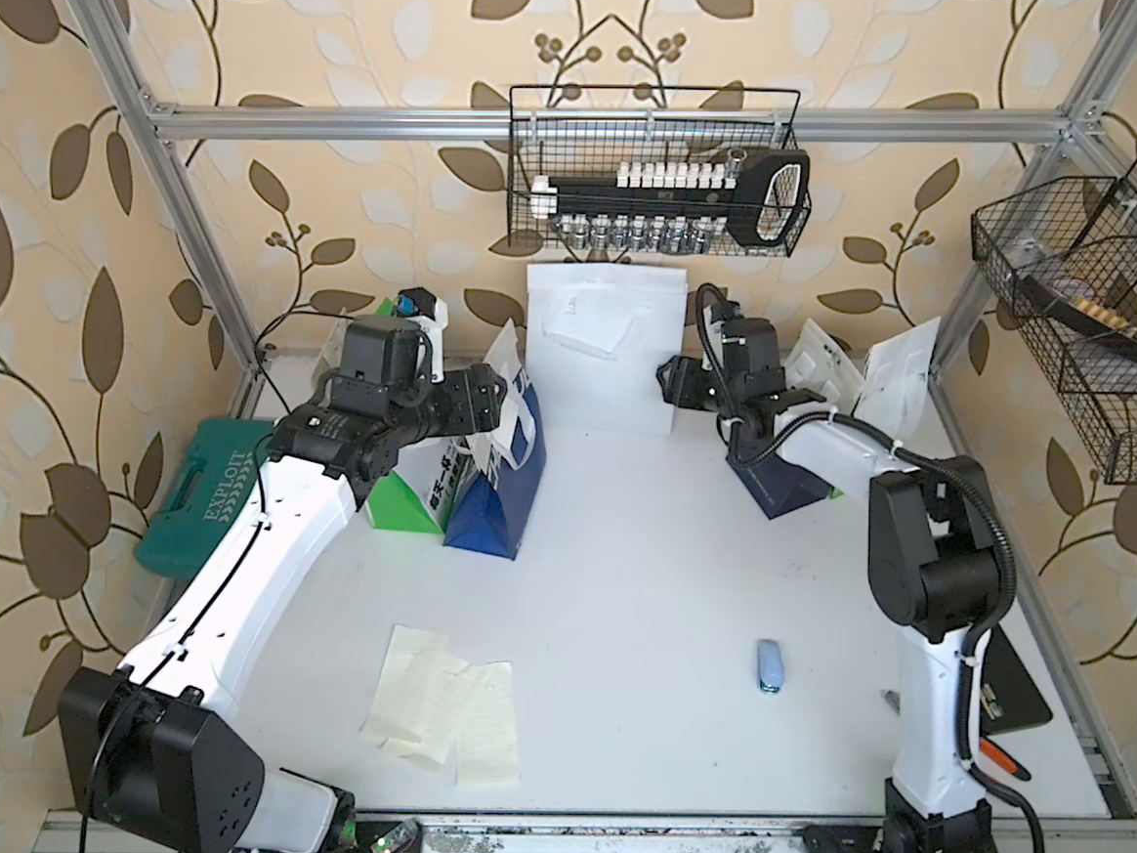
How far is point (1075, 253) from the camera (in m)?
0.903
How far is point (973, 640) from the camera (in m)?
0.579
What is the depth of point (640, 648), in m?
0.906
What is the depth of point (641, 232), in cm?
89.6
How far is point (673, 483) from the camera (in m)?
1.065
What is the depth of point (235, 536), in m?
0.487
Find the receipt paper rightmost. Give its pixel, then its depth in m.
(736, 730), 0.844 m
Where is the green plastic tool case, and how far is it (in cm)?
(212, 446), 105.0 cm
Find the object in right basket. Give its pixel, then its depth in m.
(1100, 319), 0.764 m
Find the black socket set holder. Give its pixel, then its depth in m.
(756, 197), 0.851 m
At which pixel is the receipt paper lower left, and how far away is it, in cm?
(486, 714), 85.9 cm
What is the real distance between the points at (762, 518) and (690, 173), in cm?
48.7
